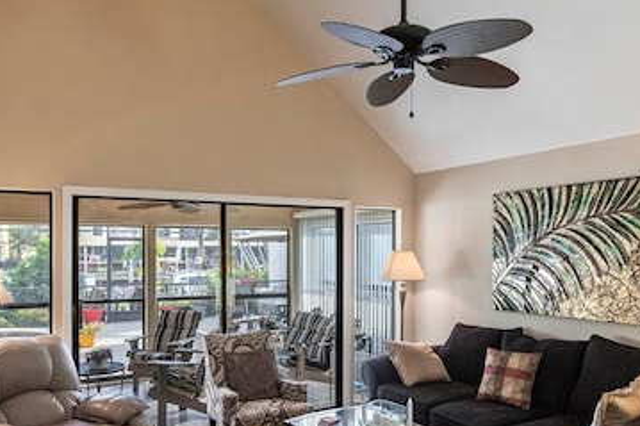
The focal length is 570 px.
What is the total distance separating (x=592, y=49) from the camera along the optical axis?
3.90 meters

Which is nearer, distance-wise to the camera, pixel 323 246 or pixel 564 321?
pixel 564 321

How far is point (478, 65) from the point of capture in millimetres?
2831

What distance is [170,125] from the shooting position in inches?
196

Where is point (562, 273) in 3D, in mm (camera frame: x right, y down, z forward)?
(1963, 505, 4618)

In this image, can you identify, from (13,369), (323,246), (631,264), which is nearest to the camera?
(13,369)

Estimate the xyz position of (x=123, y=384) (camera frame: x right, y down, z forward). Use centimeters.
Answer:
(-171, 150, 477)

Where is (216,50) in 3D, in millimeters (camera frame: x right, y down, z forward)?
(-933, -1433, 5270)

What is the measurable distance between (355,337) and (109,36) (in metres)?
3.69

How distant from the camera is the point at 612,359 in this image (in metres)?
3.90

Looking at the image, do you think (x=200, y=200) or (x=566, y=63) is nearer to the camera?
(x=566, y=63)

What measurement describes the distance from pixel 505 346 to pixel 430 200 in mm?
1947

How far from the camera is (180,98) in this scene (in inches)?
199

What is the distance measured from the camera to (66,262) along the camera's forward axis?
4463 millimetres

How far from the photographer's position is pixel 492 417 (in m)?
3.92

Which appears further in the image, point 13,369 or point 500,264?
point 500,264

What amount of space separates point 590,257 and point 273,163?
286cm

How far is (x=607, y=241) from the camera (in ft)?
14.1

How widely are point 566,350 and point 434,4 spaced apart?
108 inches

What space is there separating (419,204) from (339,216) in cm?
98

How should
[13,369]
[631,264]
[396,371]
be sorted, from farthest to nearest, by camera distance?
[396,371]
[631,264]
[13,369]

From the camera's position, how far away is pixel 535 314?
15.9ft

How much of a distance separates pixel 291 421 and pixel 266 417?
0.33 metres
